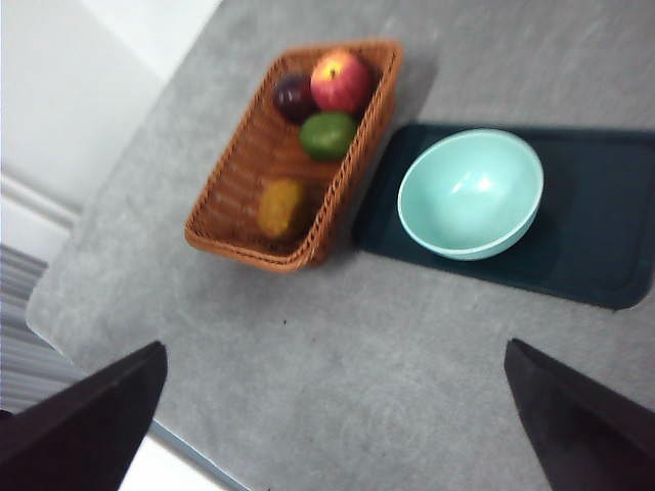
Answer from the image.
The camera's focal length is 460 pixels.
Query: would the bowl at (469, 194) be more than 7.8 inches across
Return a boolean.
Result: false
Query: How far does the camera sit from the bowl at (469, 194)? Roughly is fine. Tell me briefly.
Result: The camera is 17 inches from the bowl at (469, 194).
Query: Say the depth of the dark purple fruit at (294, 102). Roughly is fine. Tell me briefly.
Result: Roughly 21 inches.
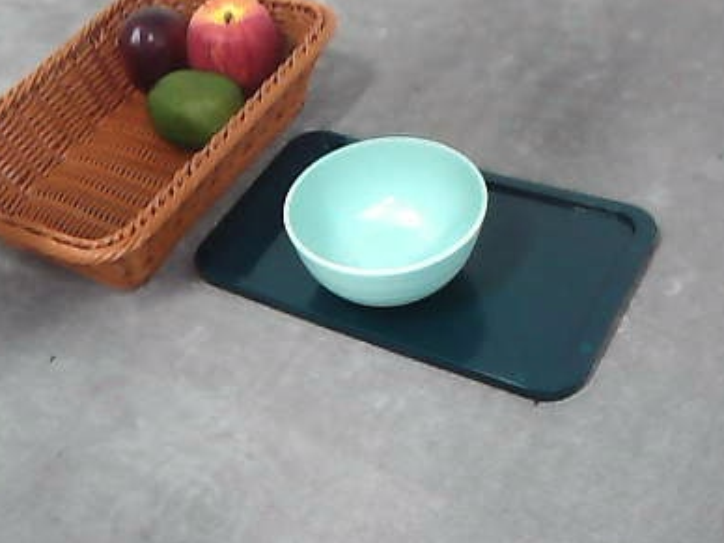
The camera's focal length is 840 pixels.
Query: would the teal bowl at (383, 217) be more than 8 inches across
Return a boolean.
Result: false
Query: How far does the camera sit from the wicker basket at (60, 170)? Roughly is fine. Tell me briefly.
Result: The camera is 25 inches from the wicker basket at (60, 170).
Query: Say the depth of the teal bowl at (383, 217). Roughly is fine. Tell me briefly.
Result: Roughly 21 inches.
